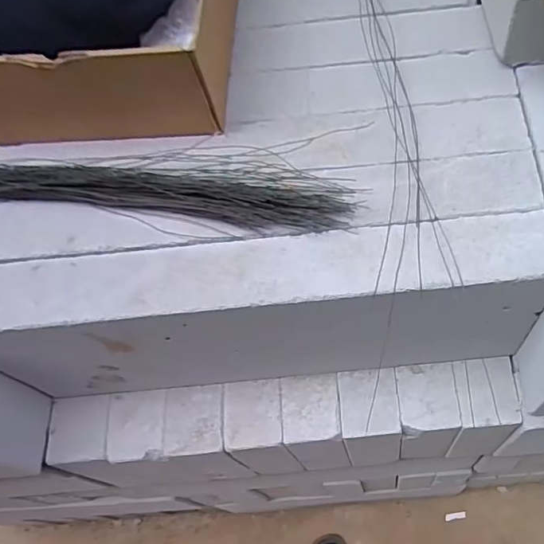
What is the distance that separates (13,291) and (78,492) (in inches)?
24.40

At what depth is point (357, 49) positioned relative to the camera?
0.617 m

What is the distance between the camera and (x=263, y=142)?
1.839 feet

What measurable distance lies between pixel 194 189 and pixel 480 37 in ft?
1.230

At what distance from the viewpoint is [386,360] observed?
70.9 cm

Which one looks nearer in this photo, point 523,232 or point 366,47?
point 523,232

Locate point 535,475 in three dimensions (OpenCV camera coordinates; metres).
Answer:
(0.629, 0.486, 1.036)

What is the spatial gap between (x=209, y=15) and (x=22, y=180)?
24.3 cm

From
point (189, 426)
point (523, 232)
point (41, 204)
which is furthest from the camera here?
point (189, 426)

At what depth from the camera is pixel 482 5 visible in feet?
2.025

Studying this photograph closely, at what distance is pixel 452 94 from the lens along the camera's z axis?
56.2 cm

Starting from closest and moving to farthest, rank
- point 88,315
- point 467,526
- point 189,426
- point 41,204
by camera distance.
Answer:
point 88,315, point 41,204, point 189,426, point 467,526

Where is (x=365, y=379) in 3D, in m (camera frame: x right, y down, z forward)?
(0.120, 0.139, 0.612)

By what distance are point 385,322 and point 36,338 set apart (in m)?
0.443

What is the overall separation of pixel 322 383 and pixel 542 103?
1.318 feet

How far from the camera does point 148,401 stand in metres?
0.661

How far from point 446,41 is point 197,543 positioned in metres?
1.286

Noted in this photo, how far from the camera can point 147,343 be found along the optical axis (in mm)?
626

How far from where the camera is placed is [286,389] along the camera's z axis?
0.627 meters

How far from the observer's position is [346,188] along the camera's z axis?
512mm

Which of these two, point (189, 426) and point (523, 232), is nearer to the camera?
point (523, 232)

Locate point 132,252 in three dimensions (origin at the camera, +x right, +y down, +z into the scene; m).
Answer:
(-0.129, -0.012, 0.527)

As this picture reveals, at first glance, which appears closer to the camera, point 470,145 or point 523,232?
point 523,232
